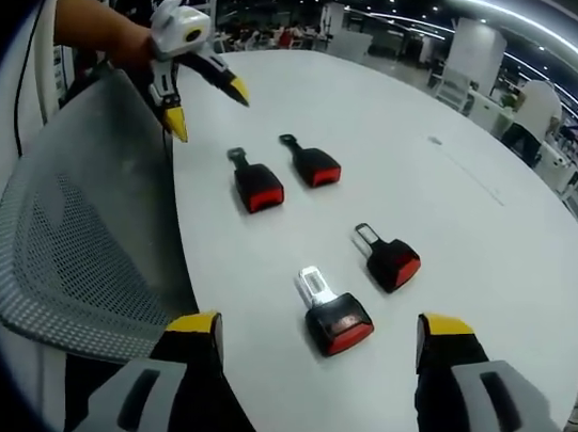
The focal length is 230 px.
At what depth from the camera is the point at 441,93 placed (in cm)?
236.4

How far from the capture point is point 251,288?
21.5 centimetres

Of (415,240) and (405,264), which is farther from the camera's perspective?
(415,240)

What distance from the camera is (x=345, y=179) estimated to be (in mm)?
348

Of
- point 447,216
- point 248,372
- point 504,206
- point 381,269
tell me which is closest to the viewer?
point 248,372

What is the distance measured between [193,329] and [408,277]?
0.221m

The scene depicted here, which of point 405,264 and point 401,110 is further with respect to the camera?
point 401,110

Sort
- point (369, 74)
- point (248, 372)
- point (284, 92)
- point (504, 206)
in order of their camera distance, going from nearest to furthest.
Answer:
point (248, 372) → point (504, 206) → point (284, 92) → point (369, 74)

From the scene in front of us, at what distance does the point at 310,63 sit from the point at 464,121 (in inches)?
31.29

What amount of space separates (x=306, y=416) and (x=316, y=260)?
0.163m

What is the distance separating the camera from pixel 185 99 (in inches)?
22.30

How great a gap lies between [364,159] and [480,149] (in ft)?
1.830

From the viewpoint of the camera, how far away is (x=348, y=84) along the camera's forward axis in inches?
28.52

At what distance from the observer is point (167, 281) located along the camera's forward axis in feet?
0.728

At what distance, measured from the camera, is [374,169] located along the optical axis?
1.234 ft

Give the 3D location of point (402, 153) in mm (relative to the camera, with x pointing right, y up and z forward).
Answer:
(241, 139, 431)

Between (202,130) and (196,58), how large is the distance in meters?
0.196

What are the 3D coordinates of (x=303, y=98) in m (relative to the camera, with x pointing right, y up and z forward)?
(0.035, 0.326, 0.567)

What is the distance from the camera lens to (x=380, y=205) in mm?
314

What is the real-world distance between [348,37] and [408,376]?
179.9 cm

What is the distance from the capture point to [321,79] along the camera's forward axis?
73.5cm

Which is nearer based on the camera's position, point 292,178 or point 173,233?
point 173,233

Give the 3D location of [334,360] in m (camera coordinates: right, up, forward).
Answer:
(0.038, -0.128, 0.169)
